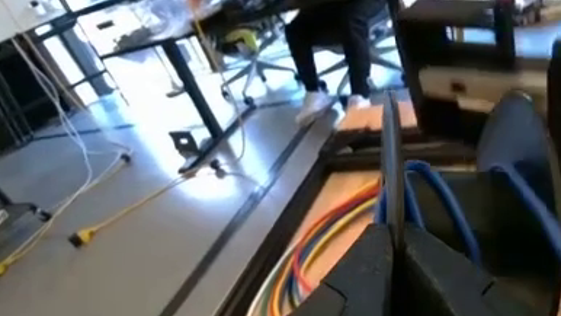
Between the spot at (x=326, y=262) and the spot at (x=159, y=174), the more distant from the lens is the spot at (x=159, y=174).
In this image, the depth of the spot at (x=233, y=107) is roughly three hundred fifty-seven centimetres.
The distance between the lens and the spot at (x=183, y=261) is two hundred twenty centimetres.
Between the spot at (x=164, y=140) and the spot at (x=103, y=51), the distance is one hundred five centimetres.
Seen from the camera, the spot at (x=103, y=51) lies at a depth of two hundred seventy centimetres.
